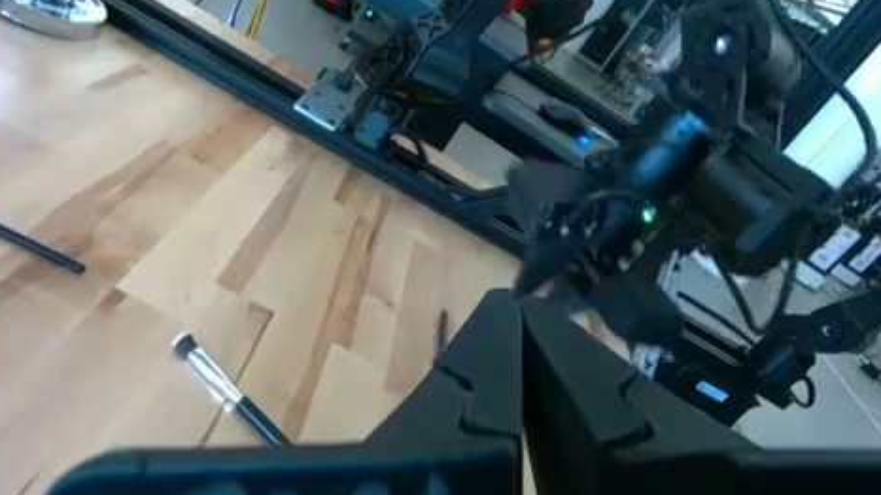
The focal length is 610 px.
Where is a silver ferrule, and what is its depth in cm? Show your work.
Location: (218, 384)
Opposite edges: (189, 352), (235, 402)
Apparent size = sqrt((235 - 189)^2 + (402 - 352)^2) = 68 px
True size ≈ 3.9 cm
Distance = focal length * true size / apparent size = 610 * 3.9 / 68 = 35.0 cm
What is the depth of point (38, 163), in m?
0.395
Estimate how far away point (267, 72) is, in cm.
67.3
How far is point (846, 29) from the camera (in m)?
0.597
